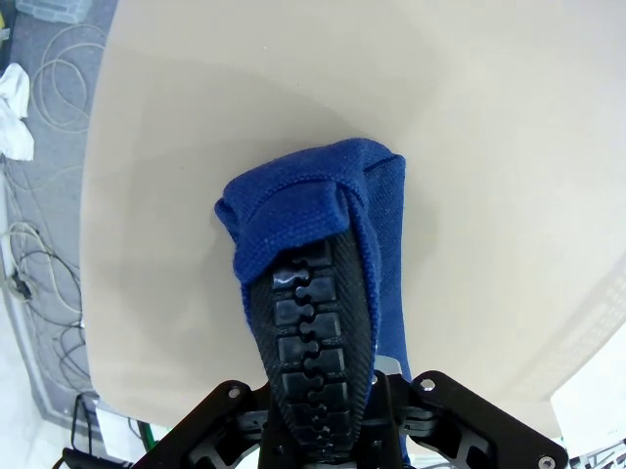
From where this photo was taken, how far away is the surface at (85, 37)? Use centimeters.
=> 76.3 centimeters, roughly.
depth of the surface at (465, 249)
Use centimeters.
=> The depth is 17.0 centimeters.
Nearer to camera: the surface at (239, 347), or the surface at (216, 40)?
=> The surface at (216, 40) is nearer the lens.
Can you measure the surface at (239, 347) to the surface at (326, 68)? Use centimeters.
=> roughly 15.6 centimeters
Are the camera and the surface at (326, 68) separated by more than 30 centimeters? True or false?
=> false
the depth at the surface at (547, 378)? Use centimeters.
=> 26.8 centimeters, roughly.
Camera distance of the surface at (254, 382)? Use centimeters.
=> I'd say 21.9 centimeters.
